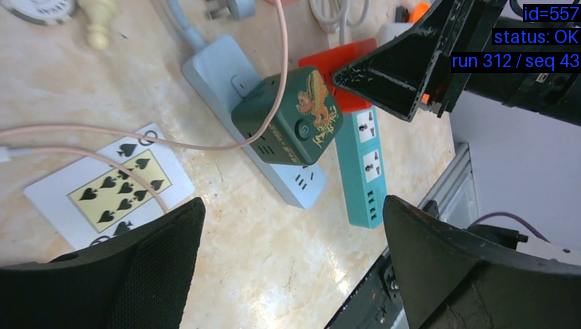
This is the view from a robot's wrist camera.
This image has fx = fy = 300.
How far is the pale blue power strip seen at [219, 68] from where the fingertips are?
13.3 centimeters
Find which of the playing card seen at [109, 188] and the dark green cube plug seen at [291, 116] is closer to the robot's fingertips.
The dark green cube plug
